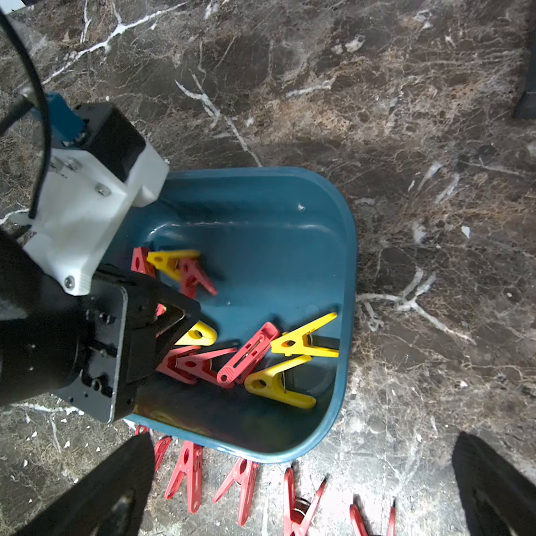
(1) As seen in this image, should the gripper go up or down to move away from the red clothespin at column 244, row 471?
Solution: up
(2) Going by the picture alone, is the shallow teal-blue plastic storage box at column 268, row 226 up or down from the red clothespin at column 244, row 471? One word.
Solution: up
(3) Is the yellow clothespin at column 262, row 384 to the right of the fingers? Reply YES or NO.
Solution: NO
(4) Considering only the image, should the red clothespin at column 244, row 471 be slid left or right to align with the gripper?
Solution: right
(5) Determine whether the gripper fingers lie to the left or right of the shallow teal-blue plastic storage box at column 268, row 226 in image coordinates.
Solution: right
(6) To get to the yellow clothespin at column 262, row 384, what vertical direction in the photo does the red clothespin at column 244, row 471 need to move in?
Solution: up
